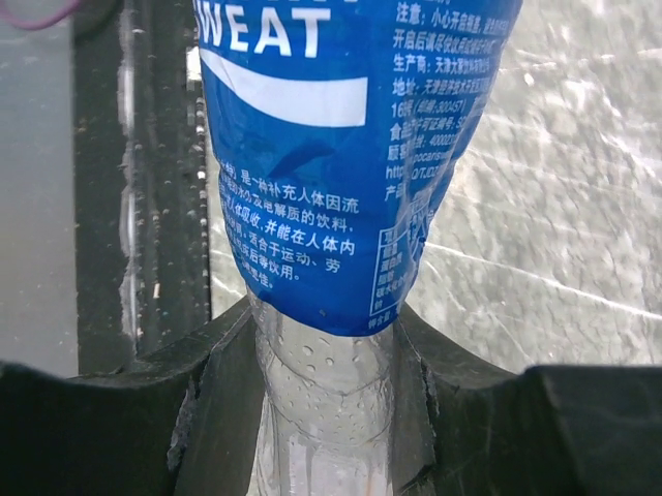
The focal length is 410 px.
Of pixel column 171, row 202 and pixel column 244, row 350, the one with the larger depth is pixel column 171, row 202.
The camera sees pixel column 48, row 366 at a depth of 33 cm.
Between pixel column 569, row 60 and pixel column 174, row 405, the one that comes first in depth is pixel column 174, row 405.
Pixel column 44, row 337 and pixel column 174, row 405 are 35 cm apart.
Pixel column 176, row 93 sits 34 cm from the camera.
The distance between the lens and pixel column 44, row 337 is 34 cm.
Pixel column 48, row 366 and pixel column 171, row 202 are 17 cm apart.
